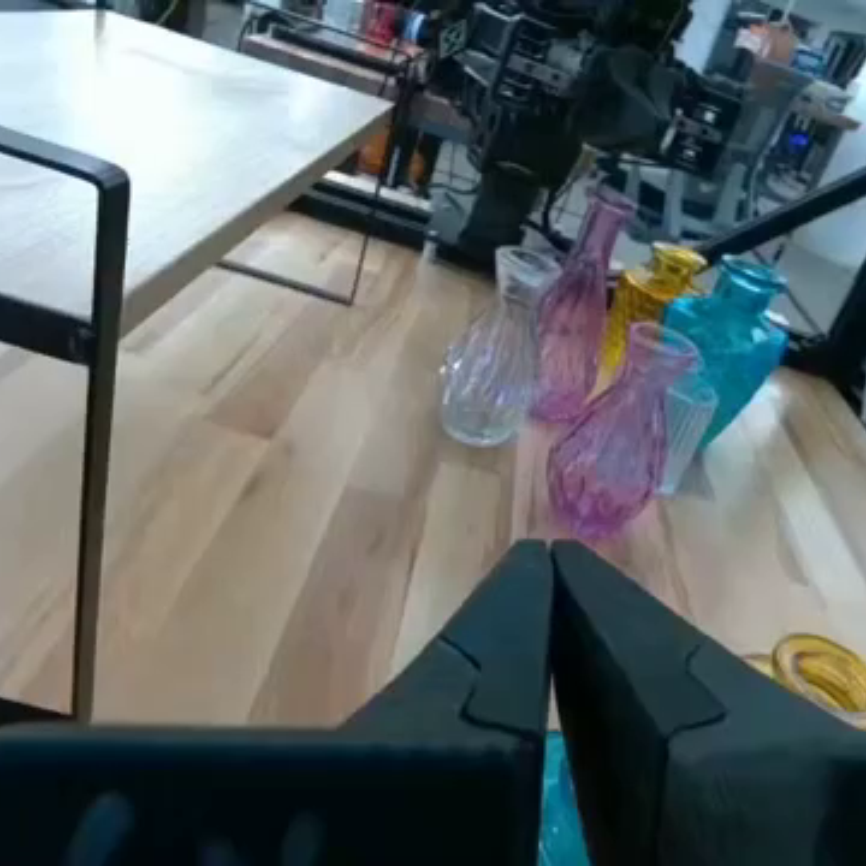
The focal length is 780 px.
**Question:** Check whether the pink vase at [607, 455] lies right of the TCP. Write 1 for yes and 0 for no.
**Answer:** 1

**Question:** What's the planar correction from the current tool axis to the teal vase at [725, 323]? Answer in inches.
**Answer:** 5.6 in right, then 1.8 in down.

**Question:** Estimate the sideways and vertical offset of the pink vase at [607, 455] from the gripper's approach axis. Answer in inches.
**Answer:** 2.0 in right, then 3.5 in down.

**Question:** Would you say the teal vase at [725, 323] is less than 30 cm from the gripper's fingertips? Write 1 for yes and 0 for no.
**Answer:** 0

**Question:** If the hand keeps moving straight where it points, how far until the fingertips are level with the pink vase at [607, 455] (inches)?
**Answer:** 10.8 in.

